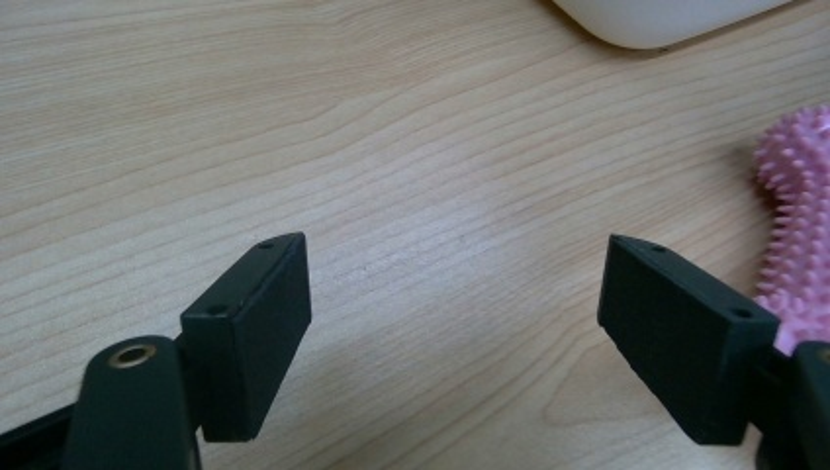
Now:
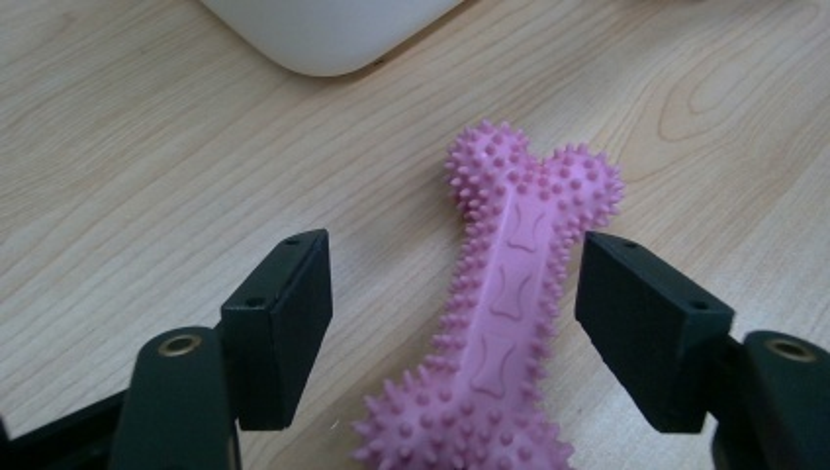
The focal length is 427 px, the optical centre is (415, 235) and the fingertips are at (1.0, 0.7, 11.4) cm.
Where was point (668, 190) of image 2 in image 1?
out of view
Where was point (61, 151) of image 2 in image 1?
[383, 49]
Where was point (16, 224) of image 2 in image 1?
[346, 94]
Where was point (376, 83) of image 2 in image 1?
[662, 66]
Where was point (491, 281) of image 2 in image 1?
out of view
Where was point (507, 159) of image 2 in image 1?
out of view
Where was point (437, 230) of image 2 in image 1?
[730, 200]
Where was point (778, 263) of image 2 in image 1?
out of view
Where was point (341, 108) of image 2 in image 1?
[630, 78]
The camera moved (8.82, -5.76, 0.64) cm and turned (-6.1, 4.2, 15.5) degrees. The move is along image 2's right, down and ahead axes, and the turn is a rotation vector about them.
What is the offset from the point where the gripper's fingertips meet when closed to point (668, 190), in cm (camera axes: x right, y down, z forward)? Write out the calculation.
In image 1: out of view, so can't triangulate
Estimated depth ~ 16.4 cm
Right of the camera = (x - centre x) * depth / focal length = (668 - 415) * 16.4 / 427 = 9.7 cm
Down from the camera = (y - centre y) * depth / focal length = (190 - 235) * 16.4 / 427 = -1.7 cm
From the fingertips = (right, down, depth) - fingertips = (9.7, -1.7, 16.4) - (1.0, 0.7, 11.4) = (8.7, -2.4, 5.0) cm
Between the fingers? no
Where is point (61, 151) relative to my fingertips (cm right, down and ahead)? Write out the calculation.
In image 1: (383, 49)
Lens distortion: small
With the camera's turn undone = (383, 49) rotated by (6.1, -4.2, -15.5) degrees = (291, 11)
Disparity in x = 291 - 61 = 230 px
Pixels from centre = 291 - 415 = -124 px
Depth = (focal length * move right - pixels from centre * move ahead) / disparity = (427 * 8.82 - (-124) * 0.64) / 230 = (3766.14 - (-79.36)) / 230 = 3845.5 / 230 = 16.7 cm
Right of the camera ~ -14.0 cm
Down from the camera ~ -3.3 cm
From the fingertips = (right, down, depth) - fingertips = (-14.0, -3.3, 16.7) - (1.0, 0.7, 11.4) = (-15.0, -4.0, 5.3) cm
Between the fingers? no
